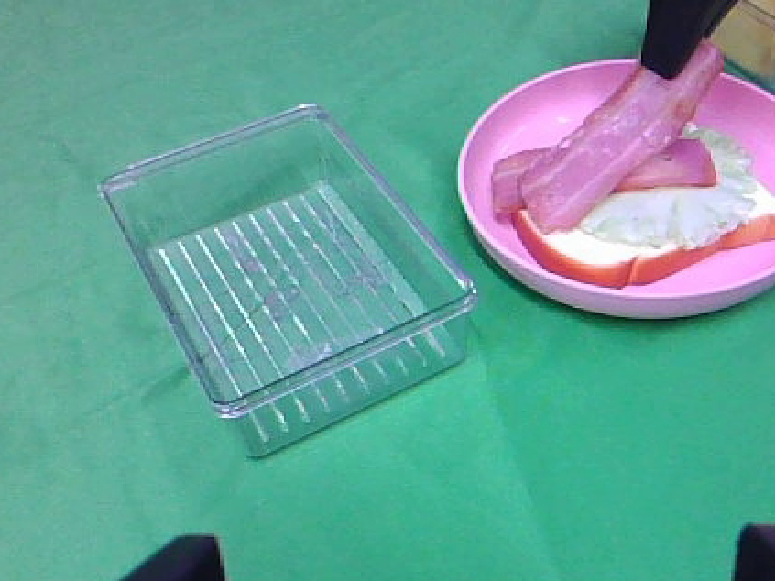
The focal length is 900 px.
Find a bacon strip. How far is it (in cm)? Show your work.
Pixel: (651, 107)
Edge pixels: (531, 217), (714, 48)
Span in pixels = sqrt((714 - 531)^2 + (217 - 48)^2) = 249 px
Actual span ≈ 13.0 cm
Distance from the camera = focal length * actual span / span in pixels = 900 * 13.0 / 249 = 47.0 cm
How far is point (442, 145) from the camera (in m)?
0.583
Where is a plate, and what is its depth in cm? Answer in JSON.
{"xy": [548, 107], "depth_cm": 57.3}
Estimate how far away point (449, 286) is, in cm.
44.7
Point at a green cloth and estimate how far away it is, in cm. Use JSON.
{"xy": [480, 574], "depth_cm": 38.7}
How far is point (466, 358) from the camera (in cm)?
46.6
